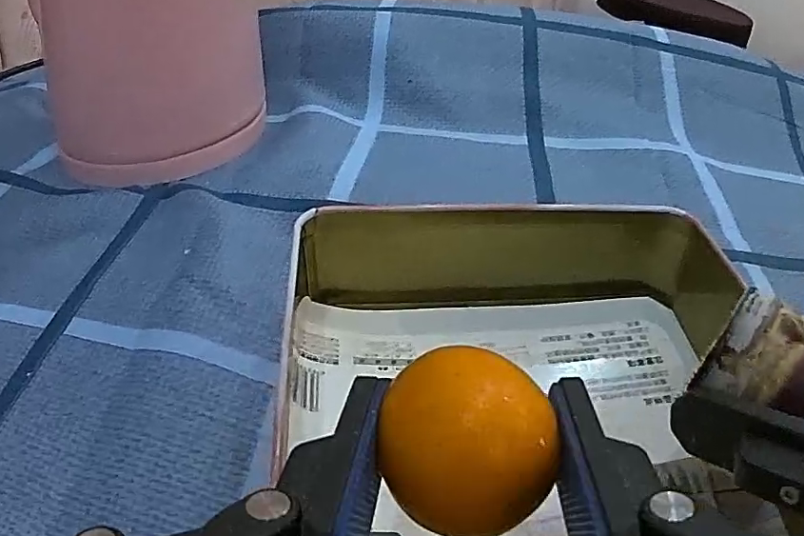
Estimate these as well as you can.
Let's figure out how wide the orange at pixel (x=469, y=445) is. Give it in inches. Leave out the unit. 1.3
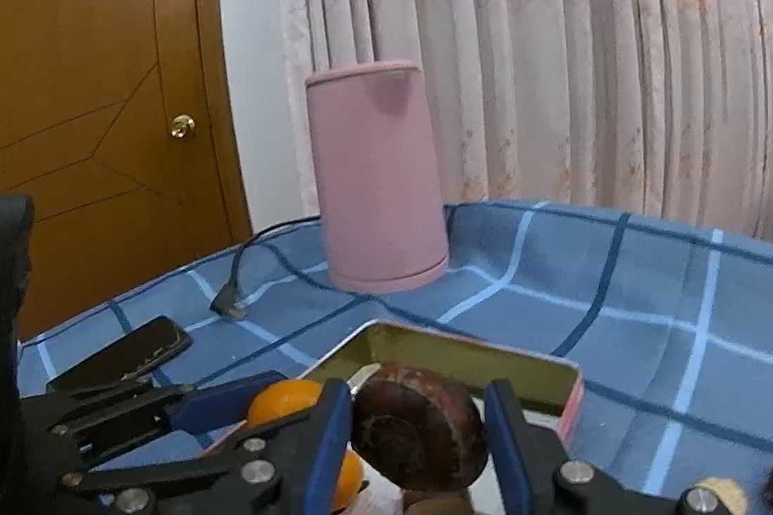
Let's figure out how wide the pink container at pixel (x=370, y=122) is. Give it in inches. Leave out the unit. 4.9
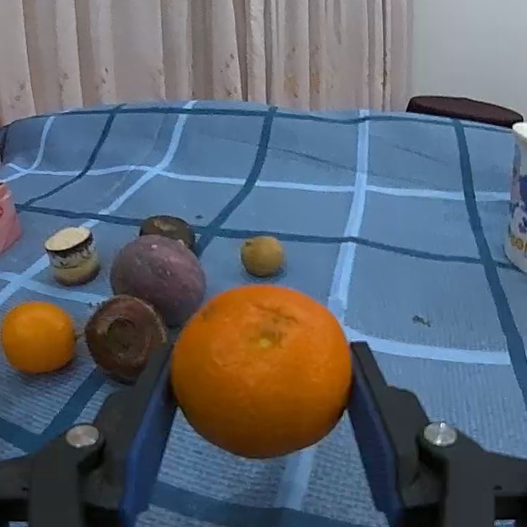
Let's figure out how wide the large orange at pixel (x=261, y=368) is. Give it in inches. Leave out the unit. 1.7
